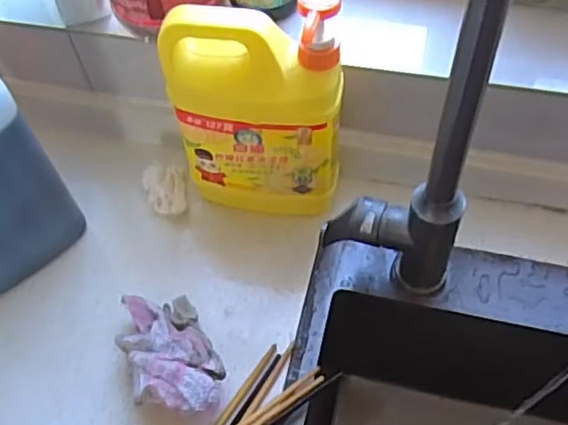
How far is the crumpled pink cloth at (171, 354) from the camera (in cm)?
54.1
